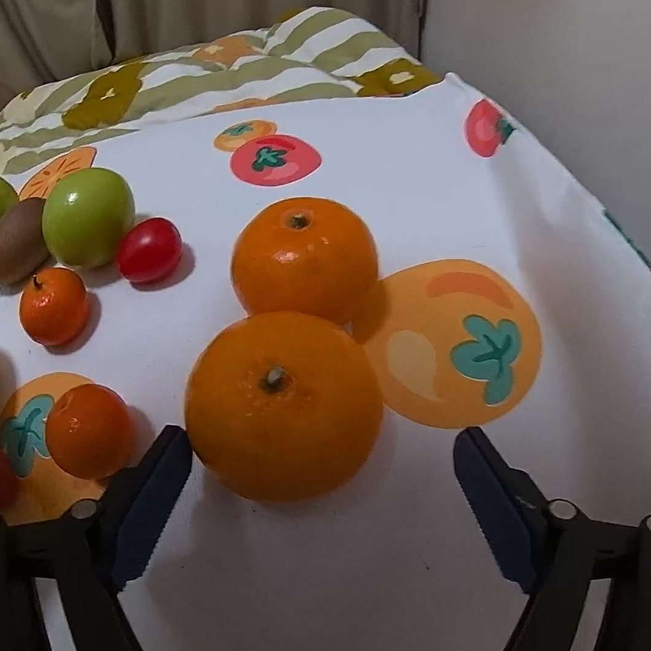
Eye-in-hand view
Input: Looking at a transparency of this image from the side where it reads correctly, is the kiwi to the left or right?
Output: Left
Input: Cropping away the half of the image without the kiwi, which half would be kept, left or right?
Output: Left
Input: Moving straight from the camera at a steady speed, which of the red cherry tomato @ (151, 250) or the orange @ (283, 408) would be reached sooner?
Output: The orange
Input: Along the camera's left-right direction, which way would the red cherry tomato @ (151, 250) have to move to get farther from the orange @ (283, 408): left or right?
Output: Left
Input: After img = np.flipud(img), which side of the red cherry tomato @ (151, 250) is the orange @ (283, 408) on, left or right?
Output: Right
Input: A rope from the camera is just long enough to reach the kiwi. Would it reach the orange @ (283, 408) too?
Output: Yes
